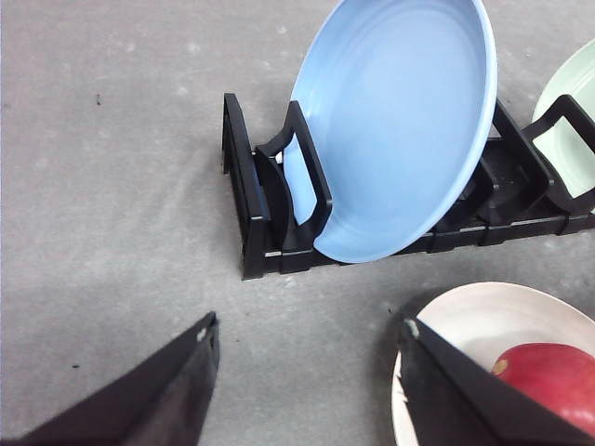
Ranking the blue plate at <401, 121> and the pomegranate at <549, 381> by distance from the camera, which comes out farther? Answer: the blue plate
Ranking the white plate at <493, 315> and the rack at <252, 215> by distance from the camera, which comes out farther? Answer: the white plate
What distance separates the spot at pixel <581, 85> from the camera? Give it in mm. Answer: roughly 438 mm
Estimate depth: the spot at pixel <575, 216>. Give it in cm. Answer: roughly 39.2 cm
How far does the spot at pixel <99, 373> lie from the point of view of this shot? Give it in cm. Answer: roughly 26.6 cm
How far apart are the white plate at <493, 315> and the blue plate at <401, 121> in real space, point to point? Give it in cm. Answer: roughly 17.4 cm
